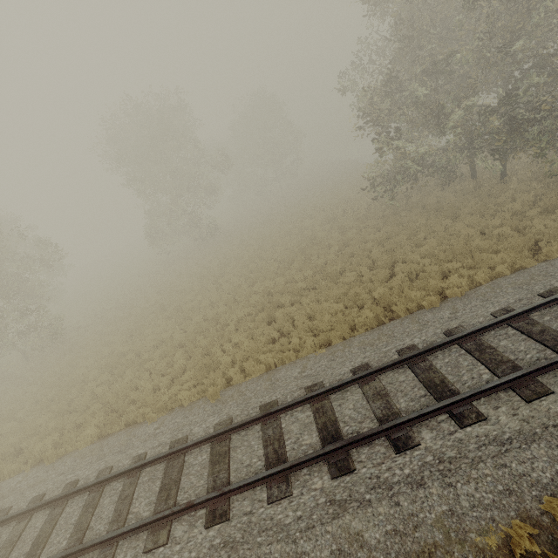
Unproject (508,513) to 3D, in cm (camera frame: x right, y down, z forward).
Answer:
(363, 372, 441)

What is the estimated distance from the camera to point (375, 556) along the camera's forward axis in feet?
14.9

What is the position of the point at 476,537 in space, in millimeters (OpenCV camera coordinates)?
(3069, 4018, 4336)

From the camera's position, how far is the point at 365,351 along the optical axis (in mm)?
8484

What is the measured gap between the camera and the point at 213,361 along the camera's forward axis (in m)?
11.6

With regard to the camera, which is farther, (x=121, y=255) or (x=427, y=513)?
(x=121, y=255)

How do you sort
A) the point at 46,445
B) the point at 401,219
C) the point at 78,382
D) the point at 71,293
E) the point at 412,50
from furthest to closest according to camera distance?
the point at 71,293
the point at 401,219
the point at 78,382
the point at 412,50
the point at 46,445

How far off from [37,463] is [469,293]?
16.3 m

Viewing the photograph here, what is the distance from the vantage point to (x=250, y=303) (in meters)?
14.5

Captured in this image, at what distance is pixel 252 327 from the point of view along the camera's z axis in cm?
1291

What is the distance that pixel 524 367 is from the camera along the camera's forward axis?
20.2 feet

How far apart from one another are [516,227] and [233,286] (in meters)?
14.4

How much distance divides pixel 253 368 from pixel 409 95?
52.7 feet

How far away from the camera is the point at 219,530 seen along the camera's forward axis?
5.59 metres

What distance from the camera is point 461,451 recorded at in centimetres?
527

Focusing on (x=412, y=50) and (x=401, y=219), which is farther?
(x=401, y=219)

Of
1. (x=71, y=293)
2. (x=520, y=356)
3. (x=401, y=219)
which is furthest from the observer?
(x=71, y=293)

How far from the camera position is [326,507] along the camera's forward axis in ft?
17.4

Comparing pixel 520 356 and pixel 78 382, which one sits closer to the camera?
pixel 520 356

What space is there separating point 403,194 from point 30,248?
109 feet

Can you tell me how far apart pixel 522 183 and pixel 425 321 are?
12220 millimetres
